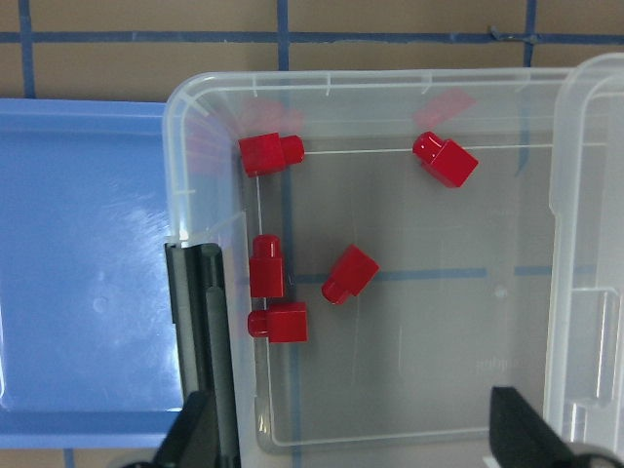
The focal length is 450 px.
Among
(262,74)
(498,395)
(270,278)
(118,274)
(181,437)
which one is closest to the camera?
(181,437)

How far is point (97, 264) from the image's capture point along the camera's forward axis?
435 mm

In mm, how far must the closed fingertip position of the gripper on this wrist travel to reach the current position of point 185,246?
151

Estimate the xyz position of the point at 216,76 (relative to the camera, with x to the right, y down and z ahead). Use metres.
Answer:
(-0.057, -0.093, 0.262)

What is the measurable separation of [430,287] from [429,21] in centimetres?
25.4

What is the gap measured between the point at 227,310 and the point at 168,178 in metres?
0.088

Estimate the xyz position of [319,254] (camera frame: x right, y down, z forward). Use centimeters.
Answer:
(0.5, 1.8, 43.6)

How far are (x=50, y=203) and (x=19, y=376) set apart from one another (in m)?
0.174

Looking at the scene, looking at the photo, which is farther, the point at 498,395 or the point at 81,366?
the point at 81,366

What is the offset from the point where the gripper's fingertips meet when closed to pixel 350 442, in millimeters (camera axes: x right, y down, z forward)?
(24, 152, 299)

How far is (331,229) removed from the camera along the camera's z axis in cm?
43.4

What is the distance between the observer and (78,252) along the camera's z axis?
0.432 metres

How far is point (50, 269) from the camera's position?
17.01 inches

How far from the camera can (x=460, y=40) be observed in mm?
432

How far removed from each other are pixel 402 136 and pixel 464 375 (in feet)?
0.814

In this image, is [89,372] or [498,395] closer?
[498,395]

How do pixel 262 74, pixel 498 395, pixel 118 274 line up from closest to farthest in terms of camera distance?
pixel 498 395, pixel 262 74, pixel 118 274

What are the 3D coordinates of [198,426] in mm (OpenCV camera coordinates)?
(-32, 53, 125)

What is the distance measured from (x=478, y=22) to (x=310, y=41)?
0.162 meters

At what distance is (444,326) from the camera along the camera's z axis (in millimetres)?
452

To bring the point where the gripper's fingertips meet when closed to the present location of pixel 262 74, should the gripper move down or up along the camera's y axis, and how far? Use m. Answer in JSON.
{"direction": "up", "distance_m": 0.151}

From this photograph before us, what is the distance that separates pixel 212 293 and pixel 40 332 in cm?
26.8

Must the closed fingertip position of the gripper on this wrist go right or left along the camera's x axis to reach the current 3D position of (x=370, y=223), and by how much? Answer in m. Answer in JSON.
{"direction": "right", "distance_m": 0.042}

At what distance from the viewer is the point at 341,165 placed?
0.427 m

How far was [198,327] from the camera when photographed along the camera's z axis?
27.4 cm

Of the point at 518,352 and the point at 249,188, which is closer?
the point at 249,188

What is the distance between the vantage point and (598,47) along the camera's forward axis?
44.1 cm
